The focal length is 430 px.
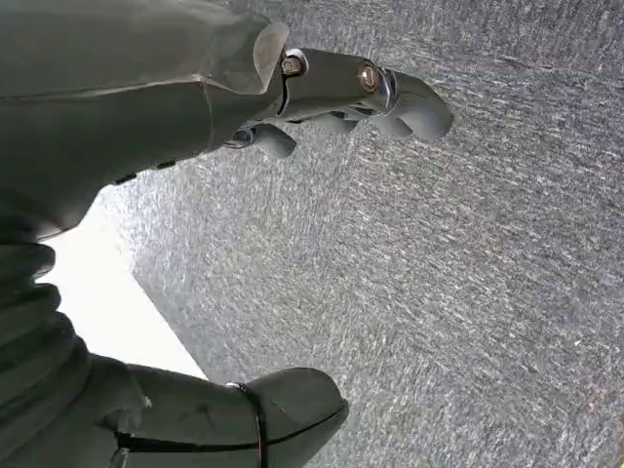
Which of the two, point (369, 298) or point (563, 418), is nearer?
point (563, 418)

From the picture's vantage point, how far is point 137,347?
5.150 feet

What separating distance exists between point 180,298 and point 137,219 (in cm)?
44.5

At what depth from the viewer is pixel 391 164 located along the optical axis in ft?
2.367

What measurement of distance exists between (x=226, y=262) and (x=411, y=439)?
682mm

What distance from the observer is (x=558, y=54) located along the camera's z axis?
1.644 ft

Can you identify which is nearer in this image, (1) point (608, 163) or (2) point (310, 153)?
(1) point (608, 163)

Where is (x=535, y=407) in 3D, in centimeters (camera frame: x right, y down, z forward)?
(31.5, 24.3, 57.0)

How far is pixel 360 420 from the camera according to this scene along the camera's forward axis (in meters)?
0.856

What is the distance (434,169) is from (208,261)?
2.729ft

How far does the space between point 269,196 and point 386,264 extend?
1.230ft

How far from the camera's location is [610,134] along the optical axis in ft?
1.530

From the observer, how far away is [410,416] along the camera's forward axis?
75.0 cm

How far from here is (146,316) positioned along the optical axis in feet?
5.501

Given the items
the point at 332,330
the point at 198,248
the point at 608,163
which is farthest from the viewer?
the point at 198,248

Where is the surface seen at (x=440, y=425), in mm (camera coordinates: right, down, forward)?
(219, 327, 703)

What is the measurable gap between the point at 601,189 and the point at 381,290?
0.392 metres

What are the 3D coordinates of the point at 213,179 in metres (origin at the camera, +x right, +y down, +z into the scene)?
(-0.275, -0.152, 1.214)

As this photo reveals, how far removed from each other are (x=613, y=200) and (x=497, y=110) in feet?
0.621

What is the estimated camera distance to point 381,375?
0.794 meters

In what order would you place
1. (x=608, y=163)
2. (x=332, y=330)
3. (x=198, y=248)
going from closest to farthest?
(x=608, y=163)
(x=332, y=330)
(x=198, y=248)

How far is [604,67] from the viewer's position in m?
0.464

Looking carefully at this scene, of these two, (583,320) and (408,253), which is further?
(408,253)
